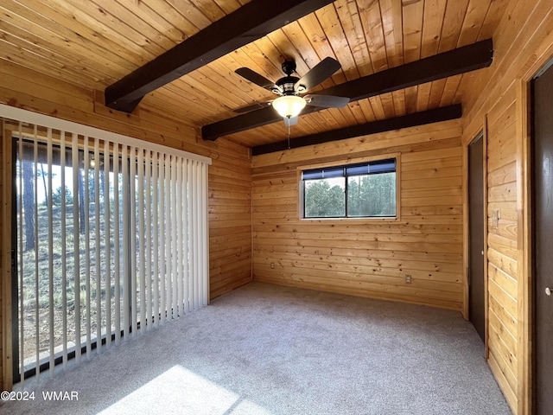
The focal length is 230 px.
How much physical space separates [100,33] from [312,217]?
340 cm

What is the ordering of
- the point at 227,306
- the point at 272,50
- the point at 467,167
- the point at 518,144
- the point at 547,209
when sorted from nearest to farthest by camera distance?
the point at 547,209 → the point at 518,144 → the point at 272,50 → the point at 467,167 → the point at 227,306

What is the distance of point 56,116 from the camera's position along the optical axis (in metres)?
2.09

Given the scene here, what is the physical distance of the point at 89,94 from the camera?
230 centimetres

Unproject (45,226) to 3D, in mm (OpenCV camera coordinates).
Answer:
(-1939, 163, 1970)

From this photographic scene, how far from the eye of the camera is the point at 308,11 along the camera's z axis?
1313 mm

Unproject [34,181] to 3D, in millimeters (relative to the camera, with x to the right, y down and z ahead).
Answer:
(-1964, -214, 1902)

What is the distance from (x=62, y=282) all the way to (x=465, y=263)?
4259 mm

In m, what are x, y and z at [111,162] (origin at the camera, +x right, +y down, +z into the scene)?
(-1.72, -0.47, 2.46)

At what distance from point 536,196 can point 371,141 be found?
7.78ft

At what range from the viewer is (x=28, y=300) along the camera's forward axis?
1.88 m

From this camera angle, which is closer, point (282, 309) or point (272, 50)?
point (272, 50)

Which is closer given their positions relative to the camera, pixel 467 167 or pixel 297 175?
pixel 467 167

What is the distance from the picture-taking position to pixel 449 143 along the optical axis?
306cm

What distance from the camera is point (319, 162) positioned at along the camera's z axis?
396cm

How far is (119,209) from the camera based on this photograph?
244 cm

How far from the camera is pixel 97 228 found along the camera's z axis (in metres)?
2.25

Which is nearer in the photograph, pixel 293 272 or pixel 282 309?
pixel 282 309

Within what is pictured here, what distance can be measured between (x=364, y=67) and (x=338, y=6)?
29.8 inches

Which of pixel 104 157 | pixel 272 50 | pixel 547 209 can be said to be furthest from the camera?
pixel 104 157

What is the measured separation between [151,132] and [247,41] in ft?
6.17

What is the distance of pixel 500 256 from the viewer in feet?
5.85

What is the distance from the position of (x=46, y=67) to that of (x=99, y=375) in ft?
8.53
